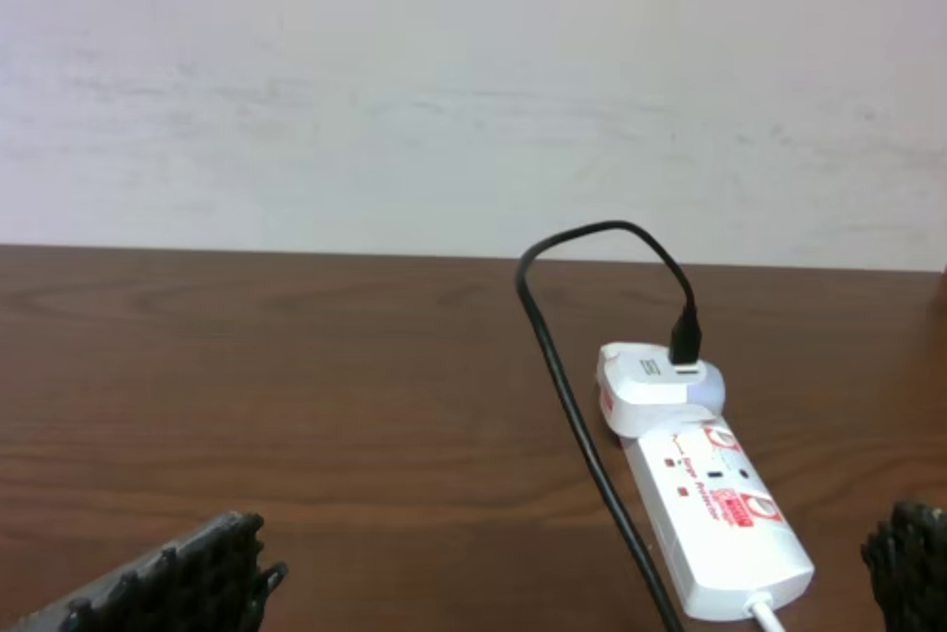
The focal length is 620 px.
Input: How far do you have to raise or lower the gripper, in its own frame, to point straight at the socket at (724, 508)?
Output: Down by 132 mm
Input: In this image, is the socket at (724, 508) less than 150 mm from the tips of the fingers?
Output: Nope
